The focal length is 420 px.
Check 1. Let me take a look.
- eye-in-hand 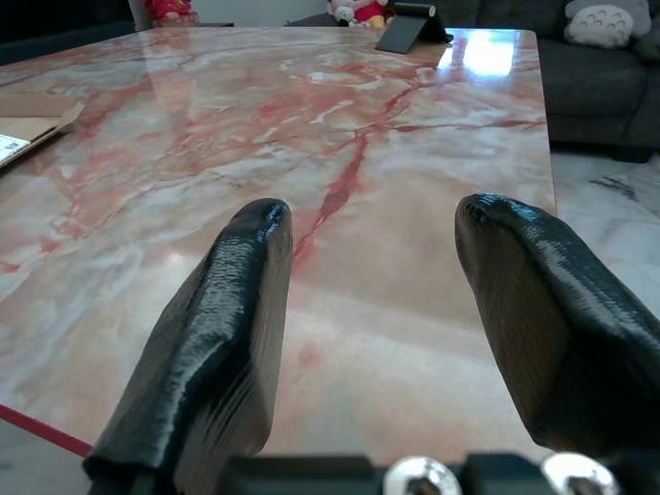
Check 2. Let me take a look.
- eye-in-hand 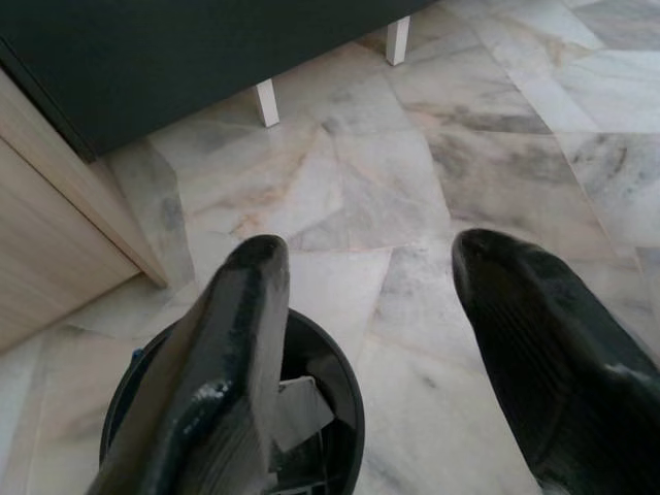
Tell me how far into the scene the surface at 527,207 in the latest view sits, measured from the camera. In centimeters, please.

89.3

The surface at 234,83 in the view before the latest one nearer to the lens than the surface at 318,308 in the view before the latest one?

nope

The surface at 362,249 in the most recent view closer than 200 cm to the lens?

yep

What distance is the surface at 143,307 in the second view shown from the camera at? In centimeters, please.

82.9

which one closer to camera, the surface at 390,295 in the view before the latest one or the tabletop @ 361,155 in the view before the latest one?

surface at 390,295 in the view before the latest one

